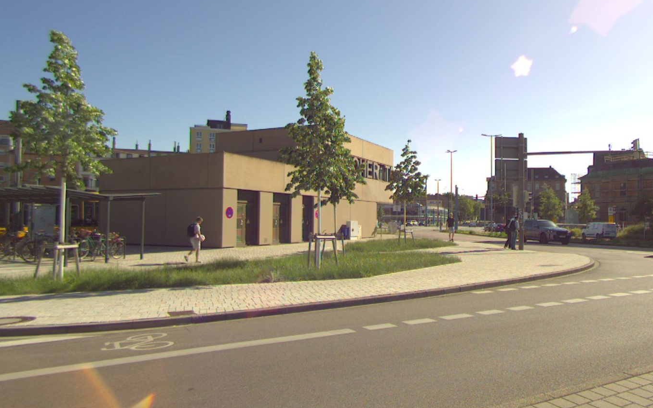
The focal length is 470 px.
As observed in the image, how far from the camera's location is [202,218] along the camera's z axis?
2436cm

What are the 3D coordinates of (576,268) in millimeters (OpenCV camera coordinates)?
(7374, 1846, 13389)

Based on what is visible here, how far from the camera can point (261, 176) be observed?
26507 mm

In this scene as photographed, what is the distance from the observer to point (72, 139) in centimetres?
1210

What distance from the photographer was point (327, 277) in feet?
37.6

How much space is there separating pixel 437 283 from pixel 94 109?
363 inches

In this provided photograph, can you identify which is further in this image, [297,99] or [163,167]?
[163,167]

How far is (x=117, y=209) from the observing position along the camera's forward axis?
2736 centimetres

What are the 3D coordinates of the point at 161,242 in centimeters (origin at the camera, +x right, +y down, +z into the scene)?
(-845, 194, 2552)

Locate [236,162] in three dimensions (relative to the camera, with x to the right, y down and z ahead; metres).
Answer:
(-4.53, -2.03, 24.85)

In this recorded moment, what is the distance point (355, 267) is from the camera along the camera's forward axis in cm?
1251

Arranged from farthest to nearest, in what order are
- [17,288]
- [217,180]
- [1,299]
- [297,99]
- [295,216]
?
[295,216]
[217,180]
[297,99]
[17,288]
[1,299]

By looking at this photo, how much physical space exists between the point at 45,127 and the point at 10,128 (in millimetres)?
1453

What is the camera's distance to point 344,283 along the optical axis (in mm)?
10057

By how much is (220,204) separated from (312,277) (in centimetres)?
1315

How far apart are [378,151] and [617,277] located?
1186 inches

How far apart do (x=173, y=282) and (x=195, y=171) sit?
13991mm

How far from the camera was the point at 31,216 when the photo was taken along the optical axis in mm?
24855

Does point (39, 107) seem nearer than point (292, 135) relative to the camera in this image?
Yes

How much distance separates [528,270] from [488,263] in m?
2.57

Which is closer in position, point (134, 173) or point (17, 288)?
point (17, 288)

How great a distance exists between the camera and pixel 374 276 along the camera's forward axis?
11529 mm

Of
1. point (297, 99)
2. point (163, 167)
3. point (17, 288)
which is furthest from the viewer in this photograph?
point (163, 167)
